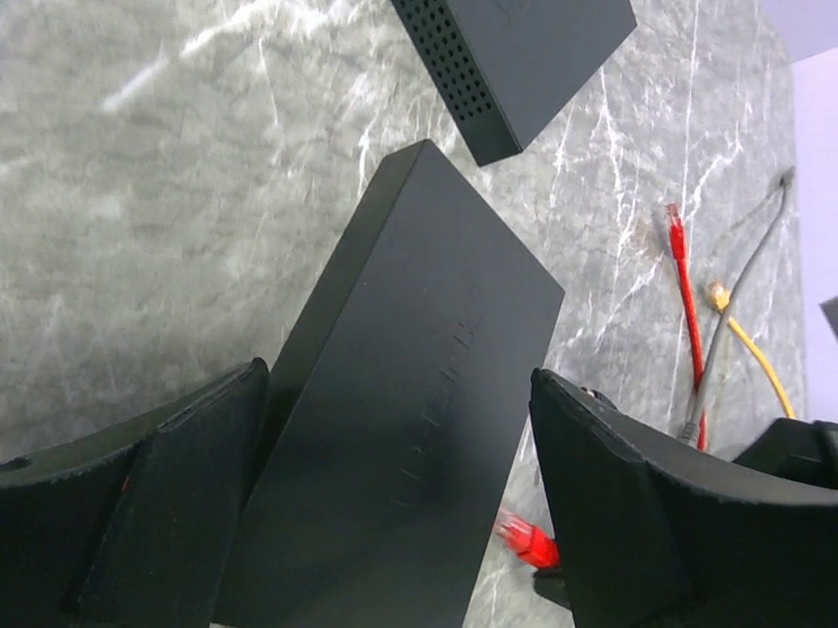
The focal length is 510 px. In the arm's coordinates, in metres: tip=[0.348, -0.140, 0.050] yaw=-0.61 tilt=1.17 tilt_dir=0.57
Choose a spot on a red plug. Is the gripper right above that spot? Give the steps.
Red plug: pixel (525, 539)
Going straight down, the gripper lands at: (378, 378)
Error right in the picture ≈ 0.090 m
Error up in the picture ≈ -0.065 m
Picture right, in the arm's axes = (cos(yaw), sin(yaw)) = (cos(-0.61), sin(-0.61)) = (0.820, -0.573)
Picture up, in the arm's axes = (-sin(yaw), cos(yaw)) = (0.573, 0.820)
Move = error right * picture right + error up * picture up = 0.090 * (0.820, -0.573) + (-0.065) * (0.573, 0.820) = (0.037, -0.105) m
Target = tip + move = (0.348, -0.140) + (0.037, -0.105) = (0.385, -0.245) m
Distance to move = sqrt(0.037^2 + (-0.105)^2) = 0.111 m
Lined up (within 0.02 m)? 0.111 >= 0.02, so no
